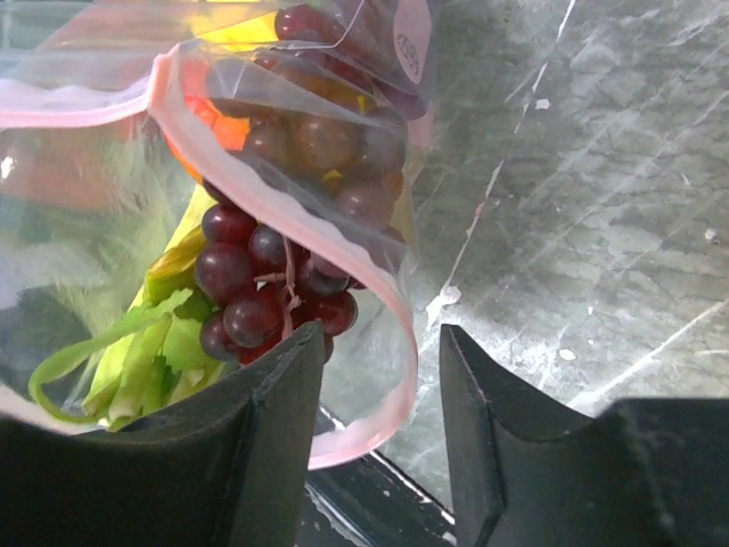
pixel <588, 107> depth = 258 mm
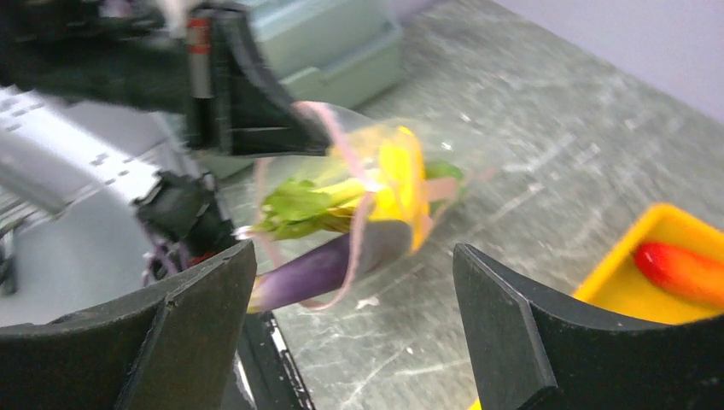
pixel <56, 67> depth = 230 mm
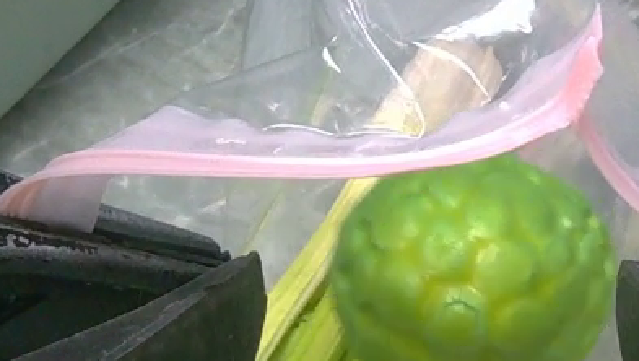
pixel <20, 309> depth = 131 mm
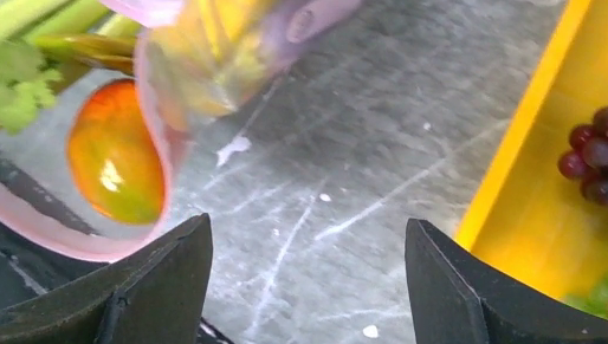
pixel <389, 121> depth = 393 mm
